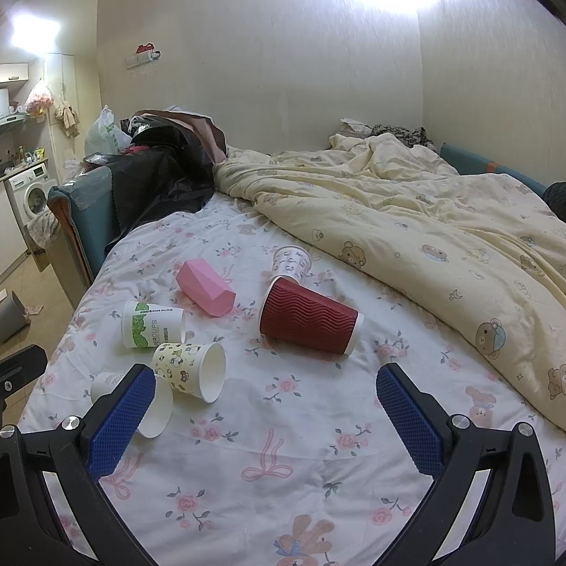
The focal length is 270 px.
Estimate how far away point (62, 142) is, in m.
2.031
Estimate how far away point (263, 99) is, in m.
1.298
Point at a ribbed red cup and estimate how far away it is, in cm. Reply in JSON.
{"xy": [308, 316], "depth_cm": 33.8}
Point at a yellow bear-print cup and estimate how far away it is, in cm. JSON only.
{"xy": [190, 366], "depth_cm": 27.2}
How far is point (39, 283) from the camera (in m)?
1.424
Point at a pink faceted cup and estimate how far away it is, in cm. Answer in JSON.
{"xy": [207, 288], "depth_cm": 41.3}
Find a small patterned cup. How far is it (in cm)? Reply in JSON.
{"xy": [292, 261], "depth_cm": 45.2}
